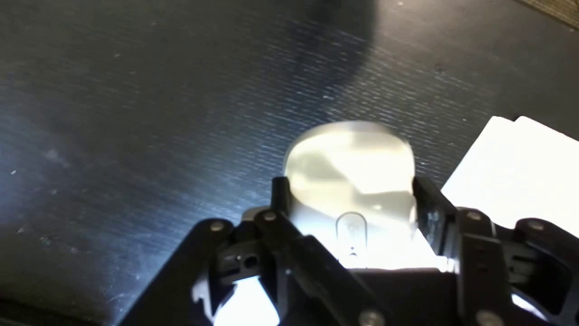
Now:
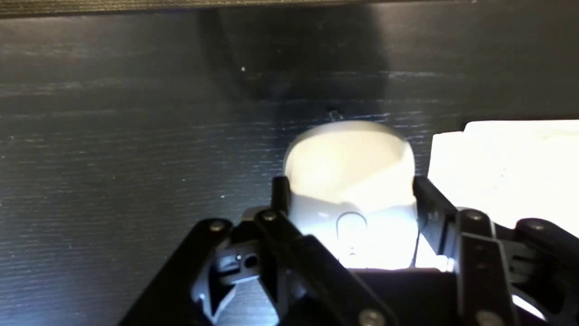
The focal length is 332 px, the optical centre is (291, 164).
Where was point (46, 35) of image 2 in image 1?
out of view
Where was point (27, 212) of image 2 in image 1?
[165, 41]
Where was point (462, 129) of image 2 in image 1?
[513, 119]
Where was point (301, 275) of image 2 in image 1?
on the gripper
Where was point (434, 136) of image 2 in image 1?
[493, 116]
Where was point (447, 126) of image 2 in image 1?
[504, 113]
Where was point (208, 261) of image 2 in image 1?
on the gripper
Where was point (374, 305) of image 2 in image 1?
on the gripper
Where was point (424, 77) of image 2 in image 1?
[510, 69]
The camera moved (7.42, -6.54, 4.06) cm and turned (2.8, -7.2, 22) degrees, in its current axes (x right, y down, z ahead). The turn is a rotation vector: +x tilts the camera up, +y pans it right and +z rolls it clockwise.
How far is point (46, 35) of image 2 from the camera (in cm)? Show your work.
Same point in image 1: out of view, so can't triangulate
Depth by eye ≈ 14.9 cm
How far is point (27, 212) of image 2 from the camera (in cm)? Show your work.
Same point in image 1: (165, 41)
Lens distortion: small
With the camera's turn undone = (165, 41) rotated by (-2.8, 7.2, -22) degrees = (180, 109)
Shift in x = 180 − 27 = 153 px
Pixels from centre = 180 − 291 = -111 px
Depth = (focal length × move right − pixels from centre × move ahead) ÷ shift = (332 × 7.42 − (-111) × 4.06) ÷ 153 = (2463.44 − (-450.66)) ÷ 153 = 2914.1 ÷ 153 = 19.0 cm
